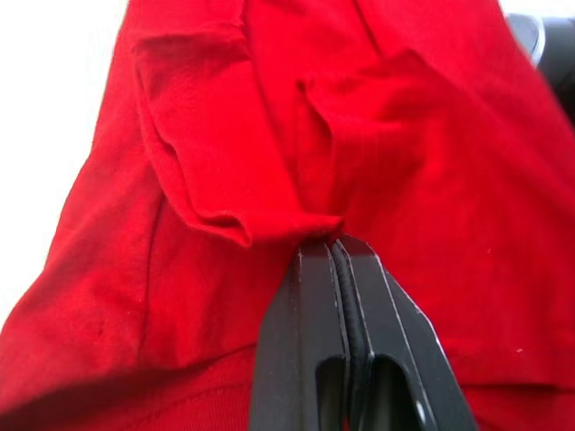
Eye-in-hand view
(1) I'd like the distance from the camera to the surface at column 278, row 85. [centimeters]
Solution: The surface at column 278, row 85 sits about 13.9 centimeters away.
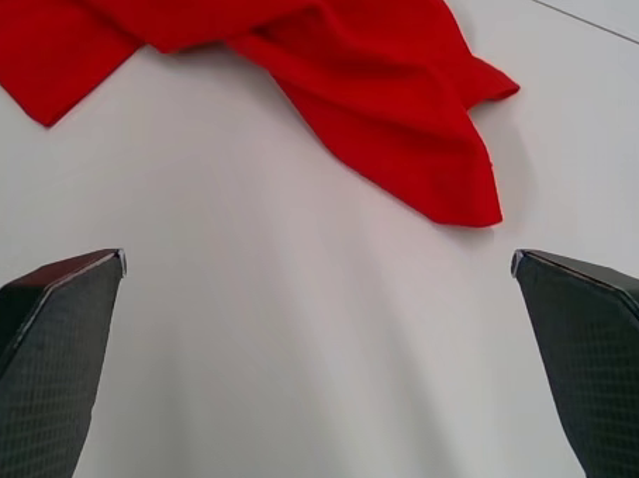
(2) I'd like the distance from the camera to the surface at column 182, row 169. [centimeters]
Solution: The surface at column 182, row 169 sits about 24.2 centimeters away.
